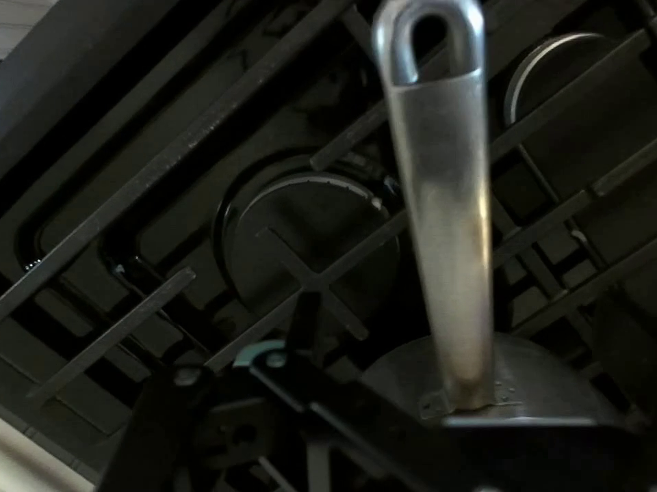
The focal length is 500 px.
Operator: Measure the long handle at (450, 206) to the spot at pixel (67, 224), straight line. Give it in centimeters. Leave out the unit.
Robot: 25.0
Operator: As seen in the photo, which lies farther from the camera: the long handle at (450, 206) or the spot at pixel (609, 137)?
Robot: spot at pixel (609, 137)
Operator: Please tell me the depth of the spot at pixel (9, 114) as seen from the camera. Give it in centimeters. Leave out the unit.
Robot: 25.3
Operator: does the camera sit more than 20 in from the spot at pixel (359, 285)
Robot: no
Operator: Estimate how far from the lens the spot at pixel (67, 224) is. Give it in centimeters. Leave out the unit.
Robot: 31.1
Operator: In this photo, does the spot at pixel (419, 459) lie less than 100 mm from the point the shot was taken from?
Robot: yes
